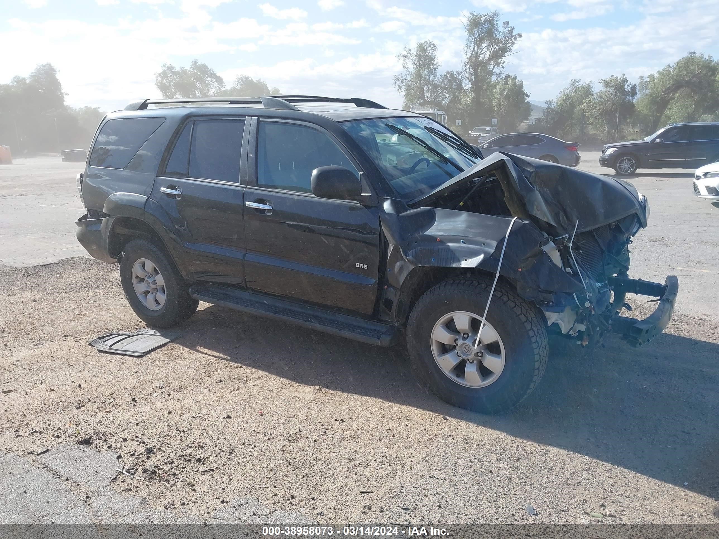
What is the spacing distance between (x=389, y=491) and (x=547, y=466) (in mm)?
899

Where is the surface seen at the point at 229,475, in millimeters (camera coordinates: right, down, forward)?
(-727, 1147, 3229)

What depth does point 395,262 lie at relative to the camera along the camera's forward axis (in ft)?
12.8

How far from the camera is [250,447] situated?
3496 millimetres

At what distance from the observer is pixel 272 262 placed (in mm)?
4512

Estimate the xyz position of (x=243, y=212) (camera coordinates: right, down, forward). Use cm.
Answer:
(-92, -45, 457)

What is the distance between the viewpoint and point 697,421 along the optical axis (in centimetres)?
360

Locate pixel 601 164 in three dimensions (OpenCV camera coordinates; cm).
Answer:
(771, -335, 1844)

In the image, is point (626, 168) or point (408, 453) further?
point (626, 168)

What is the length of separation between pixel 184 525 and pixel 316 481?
0.70 m

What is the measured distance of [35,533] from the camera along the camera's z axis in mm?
2844

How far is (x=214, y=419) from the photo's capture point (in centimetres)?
386

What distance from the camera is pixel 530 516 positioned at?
2.80m

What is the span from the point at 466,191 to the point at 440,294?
2.62 feet

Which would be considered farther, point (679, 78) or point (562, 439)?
point (679, 78)

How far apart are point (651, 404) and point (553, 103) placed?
4190 centimetres

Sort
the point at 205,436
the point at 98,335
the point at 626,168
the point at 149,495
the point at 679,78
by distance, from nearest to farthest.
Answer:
the point at 149,495 → the point at 205,436 → the point at 98,335 → the point at 626,168 → the point at 679,78

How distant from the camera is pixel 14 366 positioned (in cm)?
484

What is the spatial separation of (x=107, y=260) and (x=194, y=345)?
141cm

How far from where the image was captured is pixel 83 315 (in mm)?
6098

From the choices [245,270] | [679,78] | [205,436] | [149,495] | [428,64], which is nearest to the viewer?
[149,495]

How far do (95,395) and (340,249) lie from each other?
211 centimetres

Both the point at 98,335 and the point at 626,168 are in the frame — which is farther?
the point at 626,168
